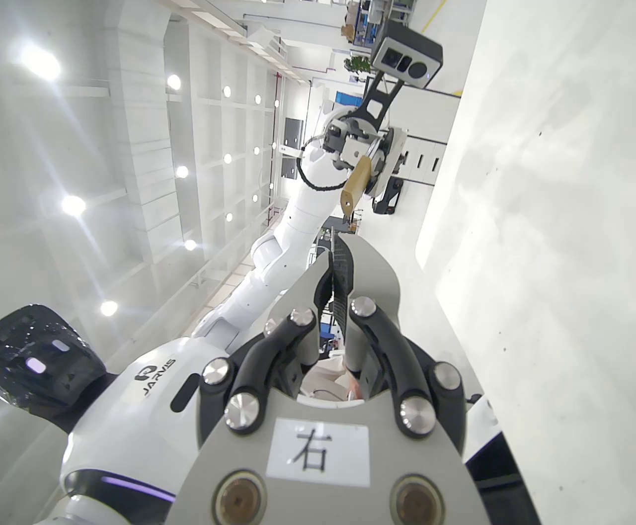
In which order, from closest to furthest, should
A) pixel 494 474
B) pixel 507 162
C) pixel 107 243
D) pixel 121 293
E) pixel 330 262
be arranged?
pixel 330 262, pixel 507 162, pixel 494 474, pixel 107 243, pixel 121 293

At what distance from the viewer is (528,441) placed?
21.1 centimetres

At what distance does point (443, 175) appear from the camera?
1.738 ft

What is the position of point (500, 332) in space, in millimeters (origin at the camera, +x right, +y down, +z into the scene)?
(209, 101, 283)

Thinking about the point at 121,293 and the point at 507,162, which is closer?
the point at 507,162

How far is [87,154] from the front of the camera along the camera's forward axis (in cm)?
241.5

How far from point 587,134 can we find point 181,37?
473.5 cm

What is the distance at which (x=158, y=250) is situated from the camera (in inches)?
143.68

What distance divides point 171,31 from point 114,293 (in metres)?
3.72

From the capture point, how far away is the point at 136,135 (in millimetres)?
2838

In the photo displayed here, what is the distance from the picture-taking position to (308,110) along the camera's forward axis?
5838 mm

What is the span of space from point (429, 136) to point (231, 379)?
2.13 m

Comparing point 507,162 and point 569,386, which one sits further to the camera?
point 507,162

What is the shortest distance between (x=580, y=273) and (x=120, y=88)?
3953mm

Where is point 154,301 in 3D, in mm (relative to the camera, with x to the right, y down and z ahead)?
(-2916, 860, 3808)

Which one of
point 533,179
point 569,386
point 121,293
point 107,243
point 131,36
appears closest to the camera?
point 569,386

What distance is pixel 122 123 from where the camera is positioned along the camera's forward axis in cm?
264.4

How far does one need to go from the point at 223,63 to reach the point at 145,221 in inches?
124.67

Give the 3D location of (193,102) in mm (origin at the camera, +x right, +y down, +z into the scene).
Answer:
(-2190, -2396, 3676)

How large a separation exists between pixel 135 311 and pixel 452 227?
4.55 m

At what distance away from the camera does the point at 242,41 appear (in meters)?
4.00

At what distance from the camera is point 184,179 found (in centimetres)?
395.4

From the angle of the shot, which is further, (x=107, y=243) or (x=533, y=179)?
(x=107, y=243)
